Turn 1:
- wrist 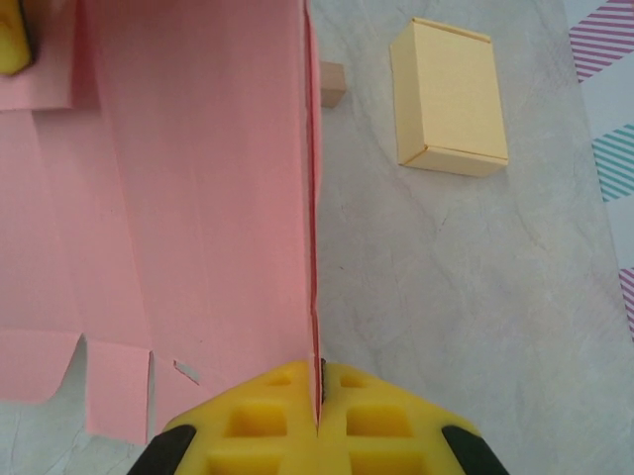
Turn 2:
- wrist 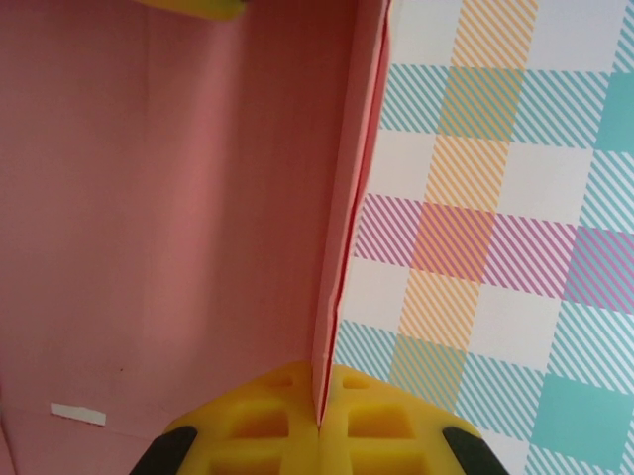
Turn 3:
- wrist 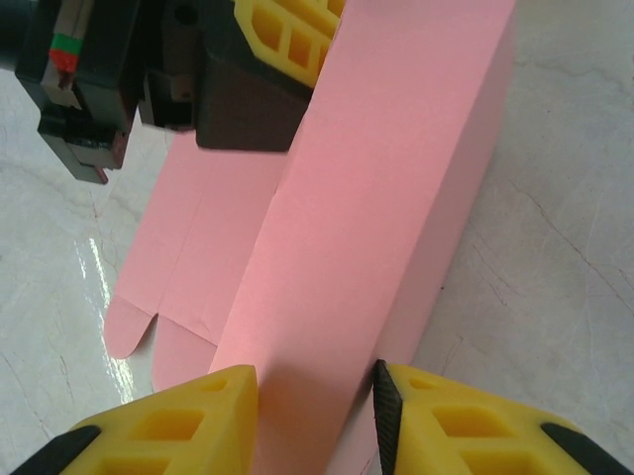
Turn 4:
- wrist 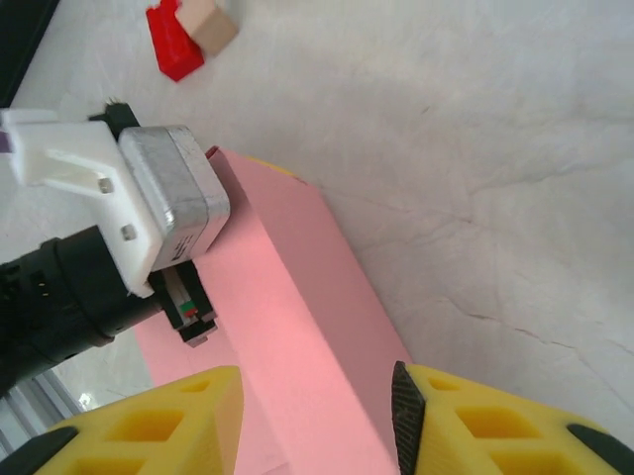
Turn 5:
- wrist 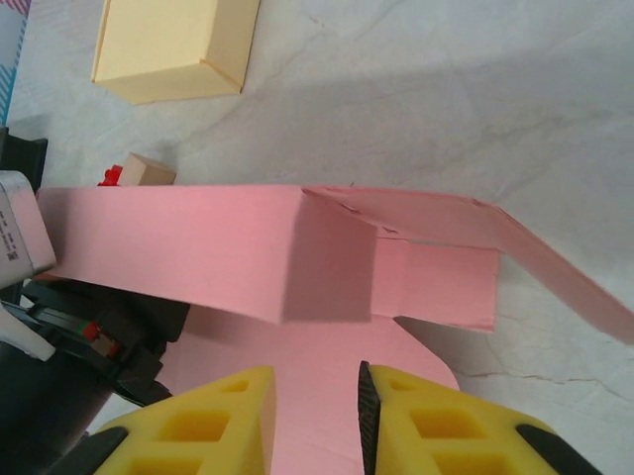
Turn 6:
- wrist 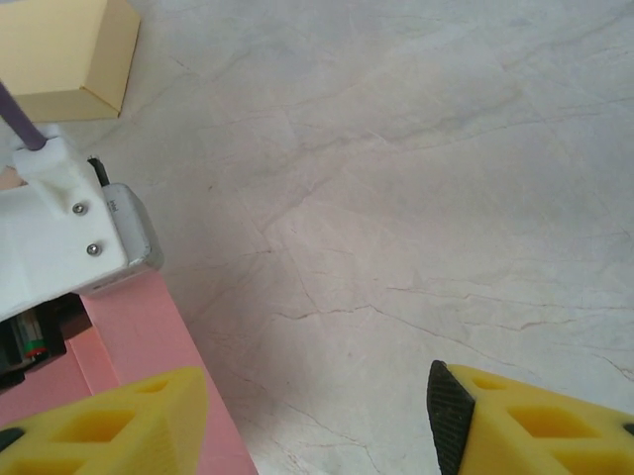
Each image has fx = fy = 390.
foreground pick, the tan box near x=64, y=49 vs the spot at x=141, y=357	spot at x=141, y=357
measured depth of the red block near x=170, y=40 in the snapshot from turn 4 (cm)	31.1
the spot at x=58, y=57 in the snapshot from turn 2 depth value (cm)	8.8
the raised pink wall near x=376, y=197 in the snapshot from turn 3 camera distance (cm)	9.2
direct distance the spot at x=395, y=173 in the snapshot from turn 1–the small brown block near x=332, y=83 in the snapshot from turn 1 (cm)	11.0
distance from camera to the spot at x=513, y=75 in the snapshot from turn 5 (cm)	20.2
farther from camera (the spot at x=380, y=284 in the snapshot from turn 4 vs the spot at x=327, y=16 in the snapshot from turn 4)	spot at x=327, y=16 in the snapshot from turn 4
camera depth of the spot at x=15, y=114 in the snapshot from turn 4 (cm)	12.1
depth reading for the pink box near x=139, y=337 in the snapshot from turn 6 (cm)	18.7
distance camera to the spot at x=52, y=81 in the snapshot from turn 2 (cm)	9.0
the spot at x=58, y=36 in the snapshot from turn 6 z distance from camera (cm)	34.4
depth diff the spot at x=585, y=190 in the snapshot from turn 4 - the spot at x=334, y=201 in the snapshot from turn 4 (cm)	-5.4
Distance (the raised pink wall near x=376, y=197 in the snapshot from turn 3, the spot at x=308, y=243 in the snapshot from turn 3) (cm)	2.0
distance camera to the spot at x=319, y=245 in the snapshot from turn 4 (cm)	19.5
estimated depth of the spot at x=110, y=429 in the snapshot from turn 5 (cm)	6.2
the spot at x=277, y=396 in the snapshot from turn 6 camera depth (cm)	26.2
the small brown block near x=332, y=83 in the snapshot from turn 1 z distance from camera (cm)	36.3
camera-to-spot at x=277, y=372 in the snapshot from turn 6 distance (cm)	26.6
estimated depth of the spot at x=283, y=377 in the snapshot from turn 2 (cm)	8.1
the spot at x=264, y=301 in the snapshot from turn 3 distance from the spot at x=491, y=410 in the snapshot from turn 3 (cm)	5.4
